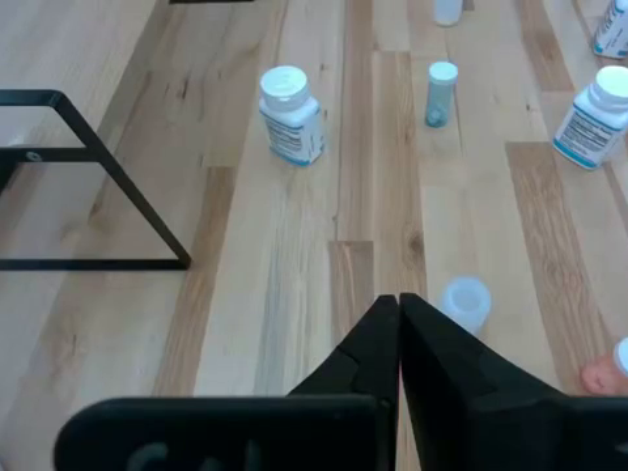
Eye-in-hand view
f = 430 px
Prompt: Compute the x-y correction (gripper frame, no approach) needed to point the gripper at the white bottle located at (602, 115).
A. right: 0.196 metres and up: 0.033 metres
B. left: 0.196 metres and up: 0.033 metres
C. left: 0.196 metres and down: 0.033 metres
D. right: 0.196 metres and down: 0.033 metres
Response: A.

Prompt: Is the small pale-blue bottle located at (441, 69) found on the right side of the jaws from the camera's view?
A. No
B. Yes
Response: B.

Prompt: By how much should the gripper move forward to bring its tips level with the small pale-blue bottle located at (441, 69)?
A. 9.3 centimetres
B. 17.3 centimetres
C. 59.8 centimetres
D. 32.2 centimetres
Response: D.

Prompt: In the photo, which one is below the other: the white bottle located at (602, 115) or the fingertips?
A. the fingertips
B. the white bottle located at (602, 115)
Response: A.

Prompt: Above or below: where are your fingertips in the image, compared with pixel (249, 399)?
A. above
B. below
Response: A.

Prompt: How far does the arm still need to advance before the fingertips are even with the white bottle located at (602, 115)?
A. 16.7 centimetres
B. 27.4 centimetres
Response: B.

